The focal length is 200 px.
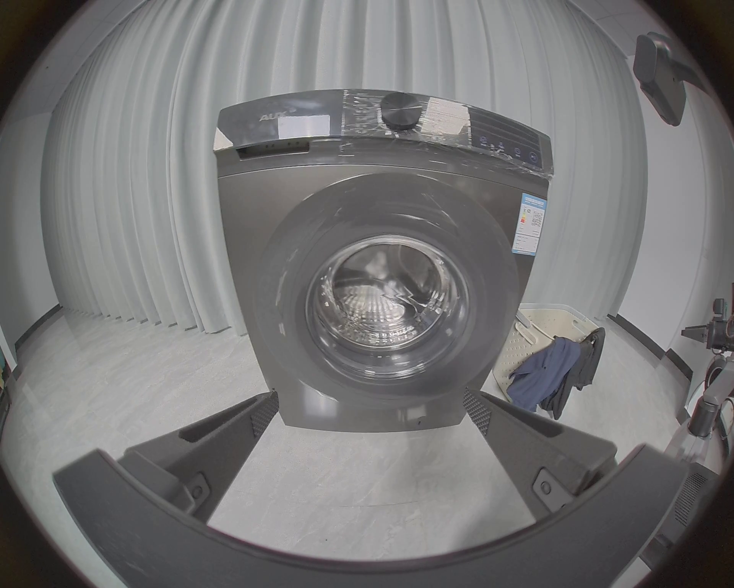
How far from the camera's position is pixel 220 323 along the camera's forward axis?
3.181ft

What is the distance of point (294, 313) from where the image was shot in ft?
1.111

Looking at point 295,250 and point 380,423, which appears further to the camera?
point 380,423

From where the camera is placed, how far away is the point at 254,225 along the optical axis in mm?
292

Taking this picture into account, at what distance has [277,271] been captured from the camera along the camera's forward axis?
0.297m

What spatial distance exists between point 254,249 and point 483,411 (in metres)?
0.364

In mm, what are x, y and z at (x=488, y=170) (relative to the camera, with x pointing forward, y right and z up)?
(251, 191, 194)

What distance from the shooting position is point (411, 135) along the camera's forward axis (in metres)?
0.229

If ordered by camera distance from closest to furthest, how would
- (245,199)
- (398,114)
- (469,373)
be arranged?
(398,114), (245,199), (469,373)

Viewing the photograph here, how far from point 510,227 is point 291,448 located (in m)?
0.800

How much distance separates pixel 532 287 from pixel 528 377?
0.753 meters

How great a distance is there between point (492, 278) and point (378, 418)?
0.480m

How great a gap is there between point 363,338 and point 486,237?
321 millimetres

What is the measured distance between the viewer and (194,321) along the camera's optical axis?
95.4cm

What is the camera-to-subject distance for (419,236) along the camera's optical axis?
0.282 meters

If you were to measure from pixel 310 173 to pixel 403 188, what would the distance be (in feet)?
0.448

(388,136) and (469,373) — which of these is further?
(469,373)

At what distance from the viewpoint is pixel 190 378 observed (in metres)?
0.672

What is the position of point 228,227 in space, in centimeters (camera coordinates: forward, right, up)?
(29.2, -23.9, 11.4)

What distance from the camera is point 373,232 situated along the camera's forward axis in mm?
284

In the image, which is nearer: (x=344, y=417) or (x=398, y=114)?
(x=398, y=114)

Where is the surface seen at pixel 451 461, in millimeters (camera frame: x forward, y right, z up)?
(472, 262, -517)

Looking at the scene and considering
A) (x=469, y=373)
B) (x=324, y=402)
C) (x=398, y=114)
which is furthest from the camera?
(x=324, y=402)
